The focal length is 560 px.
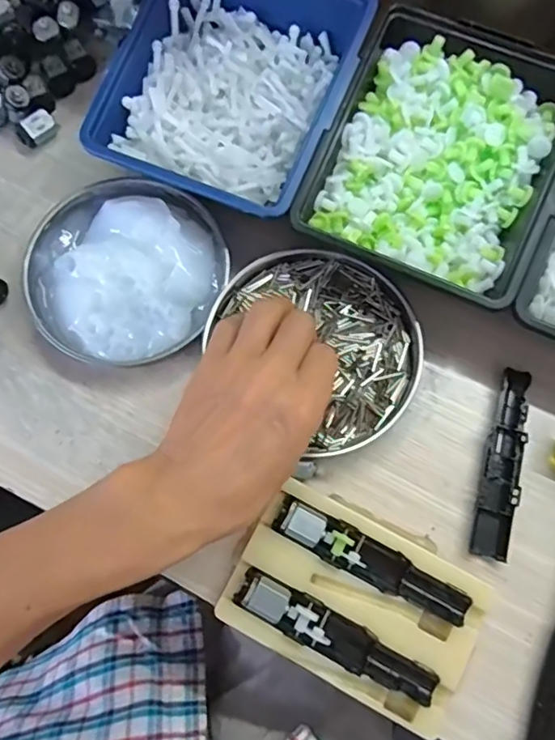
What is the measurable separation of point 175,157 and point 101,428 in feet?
0.605

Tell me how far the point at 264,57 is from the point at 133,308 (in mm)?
201

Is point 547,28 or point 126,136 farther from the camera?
point 547,28

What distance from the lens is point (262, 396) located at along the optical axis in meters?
0.285

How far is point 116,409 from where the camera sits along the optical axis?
367mm

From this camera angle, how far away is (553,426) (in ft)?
1.197

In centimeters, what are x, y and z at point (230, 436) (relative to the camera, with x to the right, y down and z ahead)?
(-2.4, 3.4, 28.1)

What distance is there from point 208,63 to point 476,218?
0.211 m

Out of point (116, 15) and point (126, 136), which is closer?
point (126, 136)

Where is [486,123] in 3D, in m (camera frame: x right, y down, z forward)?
(0.132, -0.156, 0.354)

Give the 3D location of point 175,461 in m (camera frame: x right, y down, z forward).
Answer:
(-0.051, 0.046, 0.281)

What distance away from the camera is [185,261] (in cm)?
36.8

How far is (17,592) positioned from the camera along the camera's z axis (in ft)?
0.835

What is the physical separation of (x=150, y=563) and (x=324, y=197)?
0.239 metres

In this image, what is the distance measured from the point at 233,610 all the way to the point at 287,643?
0.035 metres

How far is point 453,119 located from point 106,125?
8.92 inches

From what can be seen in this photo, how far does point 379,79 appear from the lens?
1.204 ft

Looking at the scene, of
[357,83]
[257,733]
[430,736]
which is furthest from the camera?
[257,733]

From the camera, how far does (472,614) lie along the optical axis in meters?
0.320

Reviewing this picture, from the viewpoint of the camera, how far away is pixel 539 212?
336 millimetres

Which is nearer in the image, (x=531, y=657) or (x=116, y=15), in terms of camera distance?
(x=531, y=657)

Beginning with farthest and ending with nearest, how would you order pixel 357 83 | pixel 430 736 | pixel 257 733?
pixel 257 733 → pixel 357 83 → pixel 430 736

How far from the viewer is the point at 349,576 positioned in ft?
1.066
